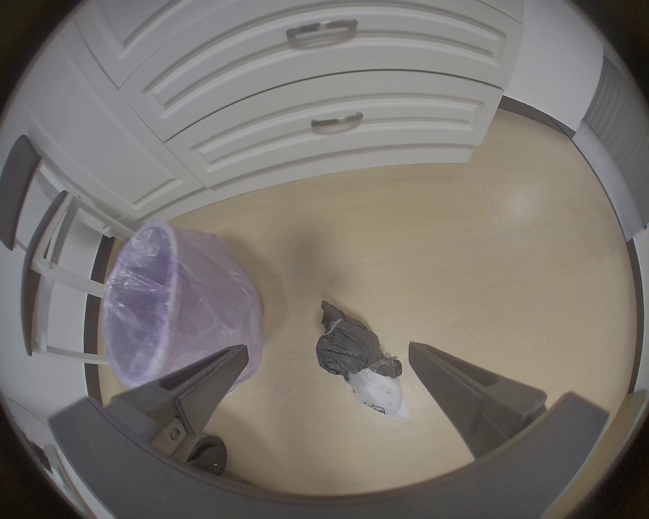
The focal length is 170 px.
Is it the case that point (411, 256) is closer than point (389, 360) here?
No

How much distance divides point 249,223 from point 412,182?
0.46 m

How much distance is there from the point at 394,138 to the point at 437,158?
0.16m

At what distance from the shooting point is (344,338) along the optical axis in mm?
226

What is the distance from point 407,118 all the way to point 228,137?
1.311 feet

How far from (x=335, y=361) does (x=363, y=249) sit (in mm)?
241

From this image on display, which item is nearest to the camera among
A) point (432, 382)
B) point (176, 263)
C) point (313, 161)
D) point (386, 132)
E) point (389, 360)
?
point (432, 382)

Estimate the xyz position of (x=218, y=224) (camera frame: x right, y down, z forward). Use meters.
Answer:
(-0.326, -0.108, 0.484)

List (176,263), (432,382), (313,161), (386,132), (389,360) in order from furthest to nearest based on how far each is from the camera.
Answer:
1. (313,161)
2. (386,132)
3. (389,360)
4. (176,263)
5. (432,382)

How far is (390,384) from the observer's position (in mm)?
219

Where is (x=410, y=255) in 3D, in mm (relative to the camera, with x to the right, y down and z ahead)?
(186, -9, 354)

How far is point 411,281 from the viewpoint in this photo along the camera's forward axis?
0.34 m

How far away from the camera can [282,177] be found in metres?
0.46

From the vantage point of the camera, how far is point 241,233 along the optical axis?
1.501 feet

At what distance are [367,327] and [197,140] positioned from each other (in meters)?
0.55

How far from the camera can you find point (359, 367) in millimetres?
212

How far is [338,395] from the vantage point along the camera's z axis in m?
0.28

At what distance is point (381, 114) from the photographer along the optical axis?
29.1cm

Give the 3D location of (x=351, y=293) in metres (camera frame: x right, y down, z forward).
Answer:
(0.056, 0.068, 0.351)

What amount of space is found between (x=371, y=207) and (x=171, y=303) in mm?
421

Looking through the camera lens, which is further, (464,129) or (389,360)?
(464,129)

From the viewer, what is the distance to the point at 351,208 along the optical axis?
0.42 metres

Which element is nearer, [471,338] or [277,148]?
[471,338]
